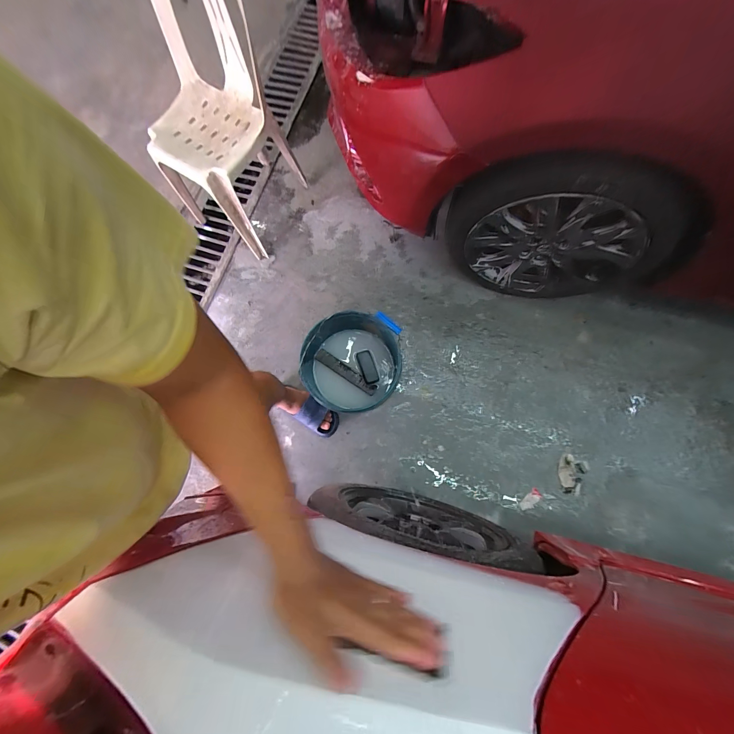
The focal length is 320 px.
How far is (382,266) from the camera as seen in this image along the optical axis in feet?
4.60

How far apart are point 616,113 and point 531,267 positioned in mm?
439

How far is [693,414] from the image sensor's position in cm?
121.5

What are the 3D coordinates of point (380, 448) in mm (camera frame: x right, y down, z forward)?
(53, 308, 1197)

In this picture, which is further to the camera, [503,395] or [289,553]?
[503,395]

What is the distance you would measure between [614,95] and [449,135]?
1.256ft

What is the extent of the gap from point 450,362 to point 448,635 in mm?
992

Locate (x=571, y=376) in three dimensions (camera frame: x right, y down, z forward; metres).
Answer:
(0.803, 0.037, 1.242)

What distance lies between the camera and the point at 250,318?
1.41m

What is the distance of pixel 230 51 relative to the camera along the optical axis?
4.011 ft

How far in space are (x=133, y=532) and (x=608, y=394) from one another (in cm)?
149.9

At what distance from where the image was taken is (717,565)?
1.10 metres

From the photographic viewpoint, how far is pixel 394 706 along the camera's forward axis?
0.867 feet

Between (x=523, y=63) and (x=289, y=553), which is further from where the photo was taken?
(x=523, y=63)

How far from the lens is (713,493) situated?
1148 mm

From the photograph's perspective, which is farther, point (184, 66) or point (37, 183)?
point (184, 66)

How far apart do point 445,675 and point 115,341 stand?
1.308ft

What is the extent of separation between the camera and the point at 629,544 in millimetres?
1124

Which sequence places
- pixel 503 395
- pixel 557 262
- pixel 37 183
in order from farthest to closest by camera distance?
pixel 503 395
pixel 557 262
pixel 37 183

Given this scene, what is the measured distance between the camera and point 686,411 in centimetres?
121.8

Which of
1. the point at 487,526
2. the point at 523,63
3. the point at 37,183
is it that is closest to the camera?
the point at 37,183

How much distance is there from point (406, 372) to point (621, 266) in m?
0.77

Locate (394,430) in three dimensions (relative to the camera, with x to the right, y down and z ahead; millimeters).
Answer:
(103, 241, 1200)
